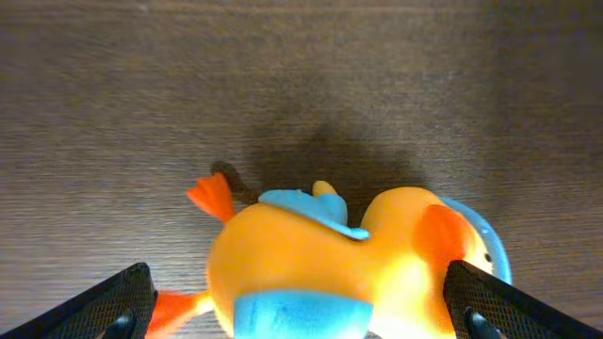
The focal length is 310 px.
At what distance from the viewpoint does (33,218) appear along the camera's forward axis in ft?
0.47

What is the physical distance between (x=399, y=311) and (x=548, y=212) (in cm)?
10.0

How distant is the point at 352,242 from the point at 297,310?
27 millimetres

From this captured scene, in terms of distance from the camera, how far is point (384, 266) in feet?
0.31

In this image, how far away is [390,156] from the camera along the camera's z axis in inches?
5.43

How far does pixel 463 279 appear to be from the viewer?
86 mm

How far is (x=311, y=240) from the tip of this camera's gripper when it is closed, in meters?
0.01

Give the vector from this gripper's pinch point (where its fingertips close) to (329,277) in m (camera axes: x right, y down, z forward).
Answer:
(0.009, -0.001, -0.003)

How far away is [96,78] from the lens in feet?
0.44

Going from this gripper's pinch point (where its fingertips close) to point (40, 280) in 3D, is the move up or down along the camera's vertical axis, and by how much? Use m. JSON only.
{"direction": "down", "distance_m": 0.019}

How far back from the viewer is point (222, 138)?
0.452 ft

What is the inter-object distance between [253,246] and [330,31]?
9.6cm

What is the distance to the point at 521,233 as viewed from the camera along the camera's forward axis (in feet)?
0.46

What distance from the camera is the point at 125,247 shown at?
0.14 m

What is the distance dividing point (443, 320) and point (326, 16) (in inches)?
4.85

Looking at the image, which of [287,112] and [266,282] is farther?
[287,112]

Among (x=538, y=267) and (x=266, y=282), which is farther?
(x=538, y=267)

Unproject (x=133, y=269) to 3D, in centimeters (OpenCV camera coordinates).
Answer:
(-4.8, 2.8, 8.5)

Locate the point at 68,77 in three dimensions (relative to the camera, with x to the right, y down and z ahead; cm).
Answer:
(-10.5, -4.1, 13.6)

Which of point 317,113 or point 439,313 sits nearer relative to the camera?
point 439,313

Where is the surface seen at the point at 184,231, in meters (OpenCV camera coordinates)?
(-0.055, 0.029, 0.143)

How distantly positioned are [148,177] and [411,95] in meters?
0.12

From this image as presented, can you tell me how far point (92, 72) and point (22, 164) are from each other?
0.181ft

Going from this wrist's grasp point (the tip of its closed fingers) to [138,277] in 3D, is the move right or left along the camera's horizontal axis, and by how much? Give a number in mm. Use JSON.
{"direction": "left", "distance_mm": 46}

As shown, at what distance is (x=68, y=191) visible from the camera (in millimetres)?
141
